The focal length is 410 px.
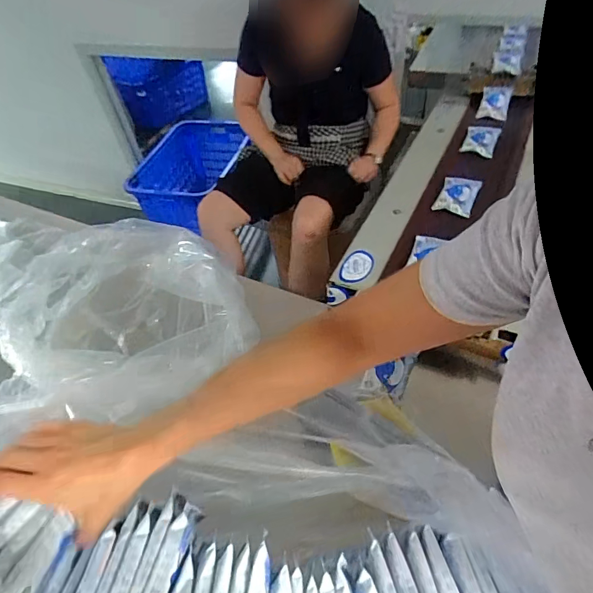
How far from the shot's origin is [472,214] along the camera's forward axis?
91.2 centimetres

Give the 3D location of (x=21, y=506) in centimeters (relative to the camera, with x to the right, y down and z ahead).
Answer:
(-22.8, 17.5, 34.0)

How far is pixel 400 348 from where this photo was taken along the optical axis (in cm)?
36.8

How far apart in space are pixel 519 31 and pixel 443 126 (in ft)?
1.371

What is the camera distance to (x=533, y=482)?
9.90 inches

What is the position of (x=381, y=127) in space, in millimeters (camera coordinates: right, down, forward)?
(272, -538, 1302)

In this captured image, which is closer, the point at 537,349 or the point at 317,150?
the point at 537,349

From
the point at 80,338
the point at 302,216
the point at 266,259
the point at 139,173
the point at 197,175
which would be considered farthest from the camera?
the point at 197,175

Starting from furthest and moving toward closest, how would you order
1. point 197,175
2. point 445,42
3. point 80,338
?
point 197,175 → point 445,42 → point 80,338

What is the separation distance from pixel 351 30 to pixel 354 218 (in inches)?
21.17

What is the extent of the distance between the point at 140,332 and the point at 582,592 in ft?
2.836

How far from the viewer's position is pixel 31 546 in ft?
1.076

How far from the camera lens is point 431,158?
1203 mm

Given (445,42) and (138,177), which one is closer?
(445,42)

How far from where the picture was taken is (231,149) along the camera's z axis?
2427 millimetres

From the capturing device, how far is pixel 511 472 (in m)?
0.273

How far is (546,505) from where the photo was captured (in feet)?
0.796

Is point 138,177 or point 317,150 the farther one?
point 138,177

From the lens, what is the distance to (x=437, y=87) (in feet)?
4.644

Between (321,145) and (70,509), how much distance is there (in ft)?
3.898

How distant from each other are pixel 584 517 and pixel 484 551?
24.4 centimetres

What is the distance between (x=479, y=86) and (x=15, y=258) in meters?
1.436

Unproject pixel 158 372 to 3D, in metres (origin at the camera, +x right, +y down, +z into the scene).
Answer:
(-0.246, 0.135, 0.729)
